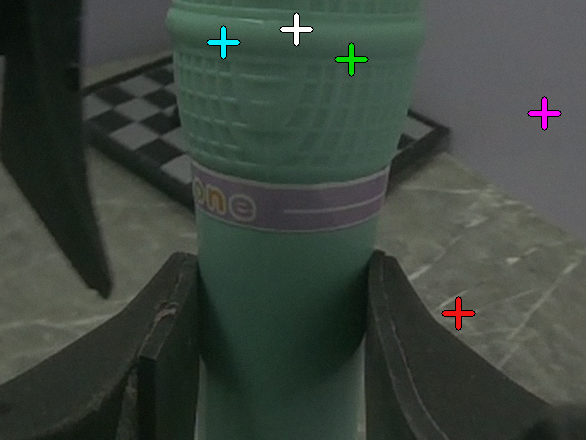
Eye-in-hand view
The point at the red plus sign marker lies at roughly 64.2 cm from the camera.
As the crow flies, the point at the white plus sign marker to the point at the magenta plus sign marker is 69.3 cm.
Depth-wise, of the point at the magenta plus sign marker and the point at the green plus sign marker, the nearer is the point at the green plus sign marker.
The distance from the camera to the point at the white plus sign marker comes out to 11.0 cm.
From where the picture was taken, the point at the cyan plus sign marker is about 11.3 cm away.
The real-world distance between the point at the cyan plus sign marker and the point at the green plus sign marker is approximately 2.0 cm.
